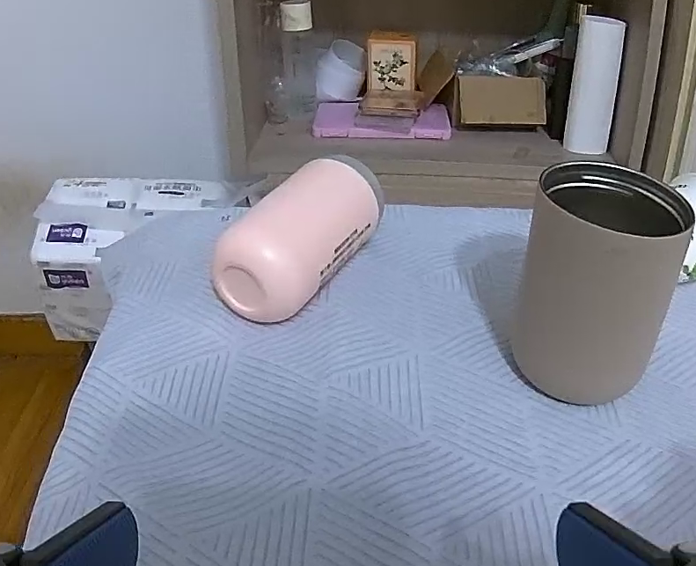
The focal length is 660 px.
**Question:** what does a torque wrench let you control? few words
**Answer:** How tightly a bolt is turned

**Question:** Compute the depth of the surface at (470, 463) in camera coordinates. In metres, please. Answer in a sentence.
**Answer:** The camera is separated from the surface at (470, 463) by 0.287 meters.

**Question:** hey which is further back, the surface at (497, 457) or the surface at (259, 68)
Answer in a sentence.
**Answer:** Out of the surface at (497, 457) and the surface at (259, 68), the one further from the camera is the surface at (259, 68).

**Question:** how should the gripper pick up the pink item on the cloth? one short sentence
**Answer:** Grip it across the middle of its body, with the jaws on either side, since it's round and could roll.

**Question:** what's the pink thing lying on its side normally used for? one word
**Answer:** Drinking

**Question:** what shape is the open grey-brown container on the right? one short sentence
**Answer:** It's roughly a cylinder with a rounded bottom edge and an open round top.

